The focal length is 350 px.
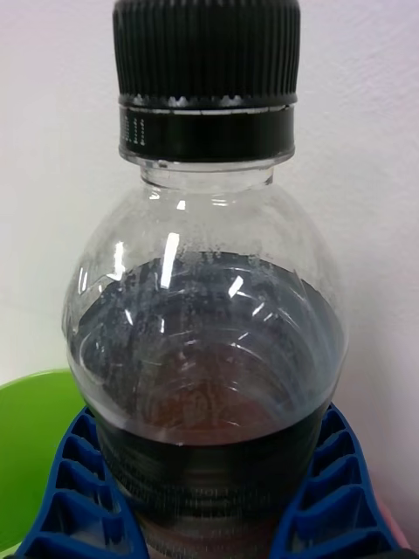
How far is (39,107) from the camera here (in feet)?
0.723

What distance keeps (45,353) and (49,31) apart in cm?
29.2

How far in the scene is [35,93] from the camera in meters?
0.217

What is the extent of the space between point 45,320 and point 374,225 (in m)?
0.304

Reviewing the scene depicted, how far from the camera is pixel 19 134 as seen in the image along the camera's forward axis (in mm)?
240

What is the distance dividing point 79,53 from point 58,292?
0.622 ft

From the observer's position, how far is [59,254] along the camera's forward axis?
0.280 m

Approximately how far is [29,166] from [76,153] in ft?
0.173

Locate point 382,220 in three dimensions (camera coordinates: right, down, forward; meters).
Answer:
(0.087, -0.030, 0.167)

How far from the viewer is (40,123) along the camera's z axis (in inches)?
8.91

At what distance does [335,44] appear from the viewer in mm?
150

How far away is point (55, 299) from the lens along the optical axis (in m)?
0.314

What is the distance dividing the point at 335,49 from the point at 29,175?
8.57 inches

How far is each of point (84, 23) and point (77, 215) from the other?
116 mm

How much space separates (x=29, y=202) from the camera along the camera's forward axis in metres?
0.268

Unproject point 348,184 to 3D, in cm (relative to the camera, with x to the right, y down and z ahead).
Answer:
(7.1, -4.9, 17.0)

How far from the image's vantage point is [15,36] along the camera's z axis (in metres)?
0.205

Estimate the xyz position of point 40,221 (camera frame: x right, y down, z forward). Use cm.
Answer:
(-13.2, -4.9, 27.3)
